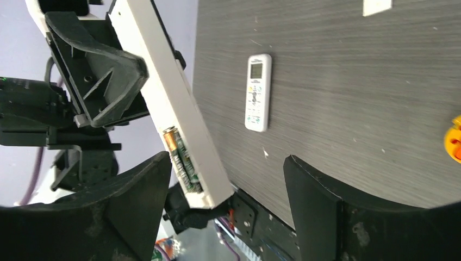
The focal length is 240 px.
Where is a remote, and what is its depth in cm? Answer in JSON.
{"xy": [260, 61], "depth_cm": 39.7}
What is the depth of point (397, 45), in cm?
25.0
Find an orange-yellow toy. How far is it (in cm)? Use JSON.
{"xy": [450, 134], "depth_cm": 19.6}
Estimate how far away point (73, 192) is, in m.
0.294
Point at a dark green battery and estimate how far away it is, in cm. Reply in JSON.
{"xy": [185, 156], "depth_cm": 14.9}
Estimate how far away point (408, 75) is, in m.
0.244
